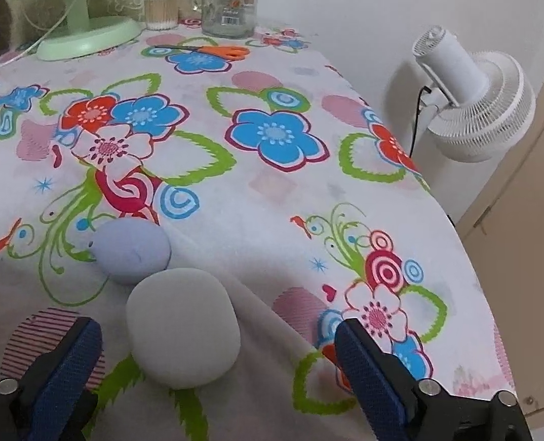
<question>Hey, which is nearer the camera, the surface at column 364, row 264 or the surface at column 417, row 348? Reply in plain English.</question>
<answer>Between the surface at column 364, row 264 and the surface at column 417, row 348, the lens is nearest to the surface at column 417, row 348.</answer>
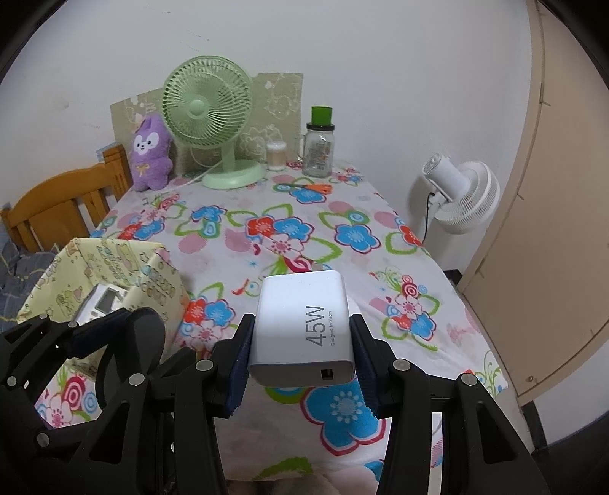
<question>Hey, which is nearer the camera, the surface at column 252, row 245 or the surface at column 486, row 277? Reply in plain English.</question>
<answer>Between the surface at column 252, row 245 and the surface at column 486, row 277, the lens is nearest to the surface at column 252, row 245.</answer>
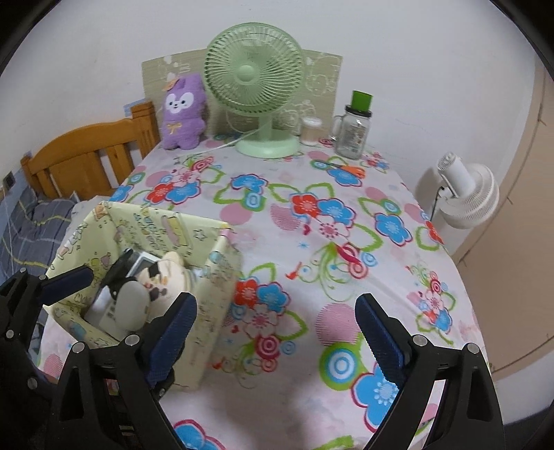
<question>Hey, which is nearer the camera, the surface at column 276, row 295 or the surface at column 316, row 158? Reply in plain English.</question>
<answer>Between the surface at column 276, row 295 and the surface at column 316, row 158, the lens is nearest to the surface at column 276, row 295.</answer>
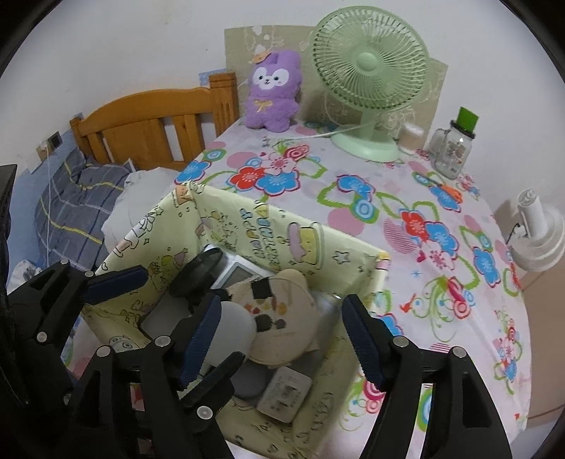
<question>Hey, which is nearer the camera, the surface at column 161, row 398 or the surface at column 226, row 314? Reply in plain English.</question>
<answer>Between the surface at column 161, row 398 and the surface at column 226, row 314, the lens is nearest to the surface at column 161, row 398.</answer>
